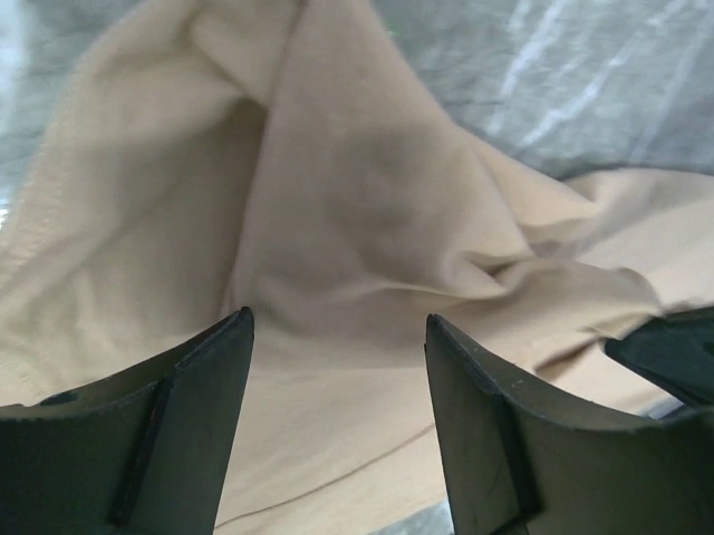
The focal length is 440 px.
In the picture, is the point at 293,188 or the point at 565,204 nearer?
the point at 293,188

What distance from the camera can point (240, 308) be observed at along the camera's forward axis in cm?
14.8

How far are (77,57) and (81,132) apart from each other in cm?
1.9

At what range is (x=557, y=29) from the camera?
16.5 cm

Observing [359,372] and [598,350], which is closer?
[359,372]

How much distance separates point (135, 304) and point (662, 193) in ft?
0.901

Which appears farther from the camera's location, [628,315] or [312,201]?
[628,315]

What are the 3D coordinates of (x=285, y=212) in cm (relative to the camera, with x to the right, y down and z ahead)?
(-2.2, -1.8, 13.4)

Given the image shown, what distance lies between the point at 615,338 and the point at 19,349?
8.51 inches

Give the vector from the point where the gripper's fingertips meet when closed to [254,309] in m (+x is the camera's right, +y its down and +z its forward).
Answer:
(-0.028, -0.004, -0.001)

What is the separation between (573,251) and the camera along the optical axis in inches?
8.82

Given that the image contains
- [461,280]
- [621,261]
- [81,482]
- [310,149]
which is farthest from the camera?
[621,261]

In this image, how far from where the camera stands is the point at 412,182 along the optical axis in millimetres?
142

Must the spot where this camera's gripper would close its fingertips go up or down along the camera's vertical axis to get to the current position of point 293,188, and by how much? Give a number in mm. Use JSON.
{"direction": "up", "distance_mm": 42}

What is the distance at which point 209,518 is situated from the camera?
0.357 ft

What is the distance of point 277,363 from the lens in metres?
0.163

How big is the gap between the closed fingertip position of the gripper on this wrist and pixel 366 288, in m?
0.018

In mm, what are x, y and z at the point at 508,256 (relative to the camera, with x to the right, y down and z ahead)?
(61, -5, 174)

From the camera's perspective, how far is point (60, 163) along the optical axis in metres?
0.111

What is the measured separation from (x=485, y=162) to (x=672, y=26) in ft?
0.381

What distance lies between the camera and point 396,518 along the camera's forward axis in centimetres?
29.5

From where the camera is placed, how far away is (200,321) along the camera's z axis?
15.5cm

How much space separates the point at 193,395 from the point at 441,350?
0.066 meters

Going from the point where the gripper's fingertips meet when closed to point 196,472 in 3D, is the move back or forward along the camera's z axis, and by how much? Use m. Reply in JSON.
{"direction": "back", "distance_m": 0.049}

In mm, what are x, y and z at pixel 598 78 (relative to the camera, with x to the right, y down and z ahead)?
(105, -83, 187)

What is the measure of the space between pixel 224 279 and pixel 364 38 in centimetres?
8.8

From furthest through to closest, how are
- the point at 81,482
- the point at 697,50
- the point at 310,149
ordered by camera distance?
the point at 697,50
the point at 310,149
the point at 81,482
